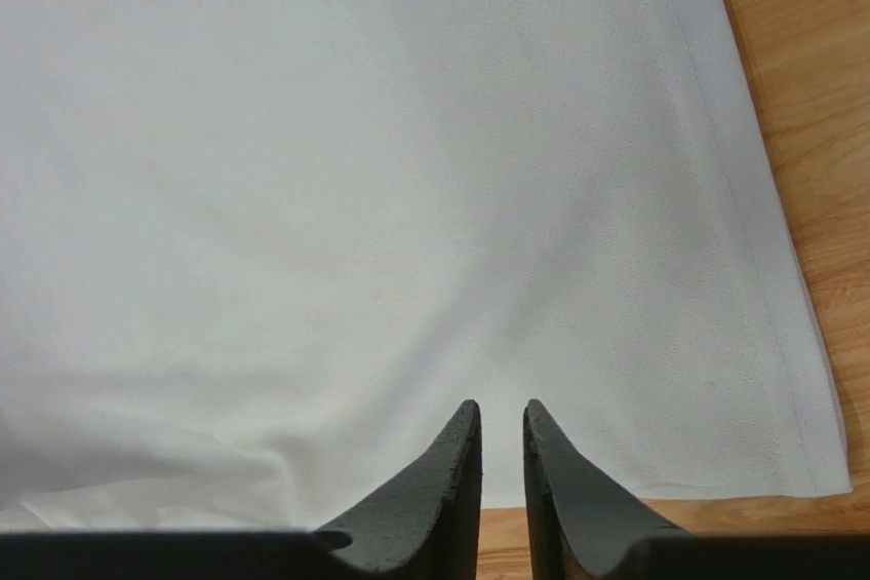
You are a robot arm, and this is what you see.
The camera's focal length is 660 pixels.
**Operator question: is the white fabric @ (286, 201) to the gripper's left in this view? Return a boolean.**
True

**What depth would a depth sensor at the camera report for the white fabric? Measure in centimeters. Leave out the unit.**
24.0

